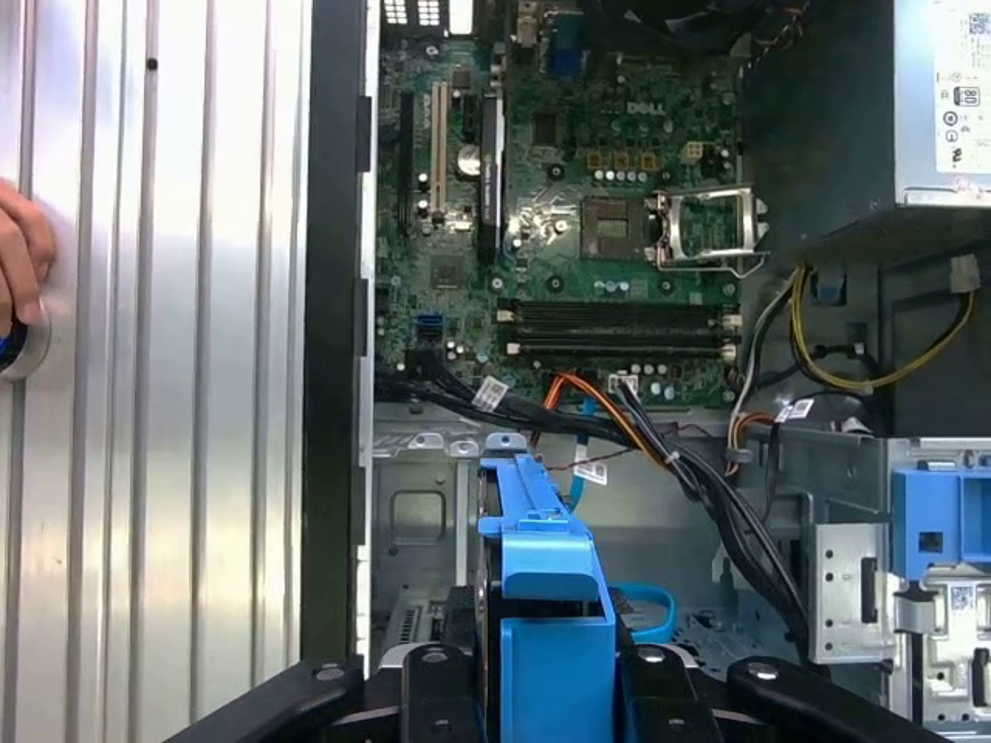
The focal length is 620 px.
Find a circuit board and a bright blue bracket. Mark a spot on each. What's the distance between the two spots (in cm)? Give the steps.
Circuit board: pixel (538, 290), depth ≈ 40.8 cm
Bright blue bracket: pixel (940, 510), depth ≈ 26.0 cm
Offset in the image plane ≈ 19.9 cm
Depth offset = 40.8 − 26.0 = 14.8 cm
Straight-line distance = √(offset in the image plane² + depth offset²) = √(19.9² + 14.8²) = 24.8 cm
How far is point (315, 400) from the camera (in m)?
0.24
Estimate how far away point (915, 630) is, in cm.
26.4
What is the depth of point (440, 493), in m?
0.41
